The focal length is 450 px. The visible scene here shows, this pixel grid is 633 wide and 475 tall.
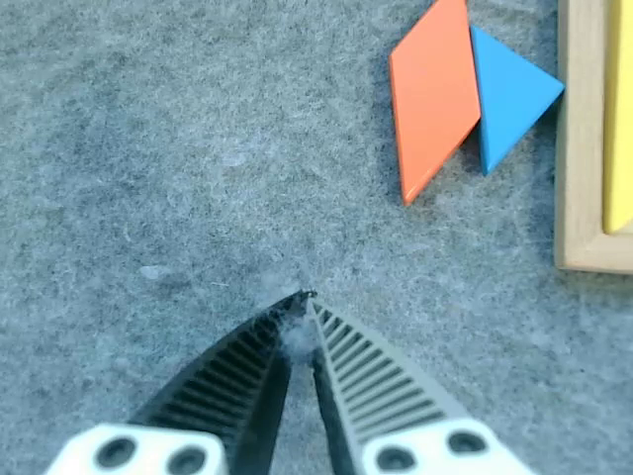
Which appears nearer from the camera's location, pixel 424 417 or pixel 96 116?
pixel 424 417

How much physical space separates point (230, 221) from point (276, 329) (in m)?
0.050

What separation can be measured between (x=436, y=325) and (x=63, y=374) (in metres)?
0.123

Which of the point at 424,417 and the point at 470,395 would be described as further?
the point at 470,395

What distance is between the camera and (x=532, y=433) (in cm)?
12.5

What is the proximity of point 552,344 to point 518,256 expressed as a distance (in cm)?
2.6

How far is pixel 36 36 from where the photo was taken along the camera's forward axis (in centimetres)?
17.6

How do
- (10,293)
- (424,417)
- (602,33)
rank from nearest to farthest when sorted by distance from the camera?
(424,417), (602,33), (10,293)

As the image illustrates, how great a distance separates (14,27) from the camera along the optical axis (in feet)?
0.587

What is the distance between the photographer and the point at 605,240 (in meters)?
0.122

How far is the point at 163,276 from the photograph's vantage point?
5.93 inches

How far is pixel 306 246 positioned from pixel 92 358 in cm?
8.1

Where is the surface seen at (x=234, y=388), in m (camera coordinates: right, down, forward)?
(-0.017, 0.032, 0.094)

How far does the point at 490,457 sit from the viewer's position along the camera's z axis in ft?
0.236

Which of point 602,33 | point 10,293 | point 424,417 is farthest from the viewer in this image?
point 10,293

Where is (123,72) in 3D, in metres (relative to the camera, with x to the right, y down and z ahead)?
(-0.072, -0.061, 0.166)

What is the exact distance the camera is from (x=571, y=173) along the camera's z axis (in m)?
0.126

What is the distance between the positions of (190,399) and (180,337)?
0.060m

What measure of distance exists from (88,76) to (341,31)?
3.78 inches

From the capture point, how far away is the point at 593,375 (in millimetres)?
125

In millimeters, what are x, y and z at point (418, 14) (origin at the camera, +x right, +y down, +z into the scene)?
(34, -75, 151)

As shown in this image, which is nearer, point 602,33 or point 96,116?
point 602,33

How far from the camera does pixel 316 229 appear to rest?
14.5cm
